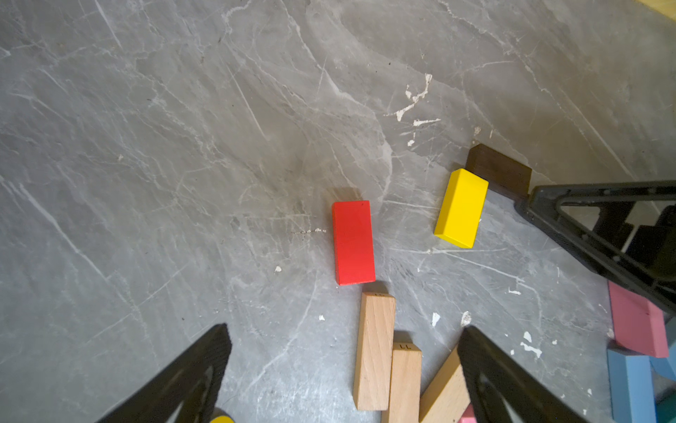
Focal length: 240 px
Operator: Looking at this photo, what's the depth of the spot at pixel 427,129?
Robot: 22.7 cm
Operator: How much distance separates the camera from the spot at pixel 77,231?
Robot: 16.4 cm
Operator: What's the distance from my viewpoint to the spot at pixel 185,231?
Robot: 17.6 cm
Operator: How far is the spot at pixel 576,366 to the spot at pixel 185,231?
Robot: 36.7 cm
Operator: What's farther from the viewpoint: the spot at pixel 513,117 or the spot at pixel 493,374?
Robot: the spot at pixel 513,117
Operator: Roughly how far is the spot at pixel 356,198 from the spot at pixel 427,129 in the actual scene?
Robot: 9.6 cm
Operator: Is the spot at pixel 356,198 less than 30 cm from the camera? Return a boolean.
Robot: true
